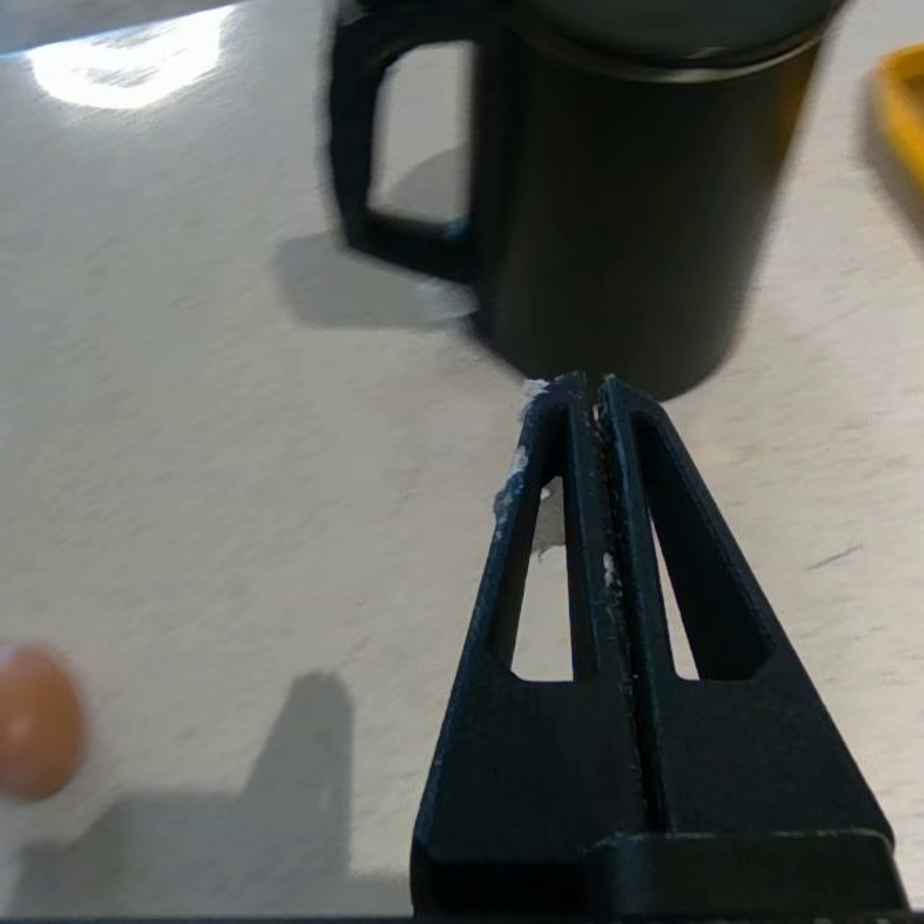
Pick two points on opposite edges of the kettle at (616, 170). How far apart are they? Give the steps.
Real size: about 16.4 cm
Opposite edges: (327, 170), (784, 170)
Size in pixels = 784 - 327 = 457 px
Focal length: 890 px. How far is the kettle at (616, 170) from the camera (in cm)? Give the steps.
Depth = focal length * real size / size in pixels = 890 * 16.4 / 457 = 31.9 cm
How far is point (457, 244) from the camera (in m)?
0.377
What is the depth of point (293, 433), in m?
0.398
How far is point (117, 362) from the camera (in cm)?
40.9
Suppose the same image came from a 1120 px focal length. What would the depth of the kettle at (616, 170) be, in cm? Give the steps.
Depth = focal length * real size / size in pixels = 1120 * 16.4 / 457 = 40.2 cm
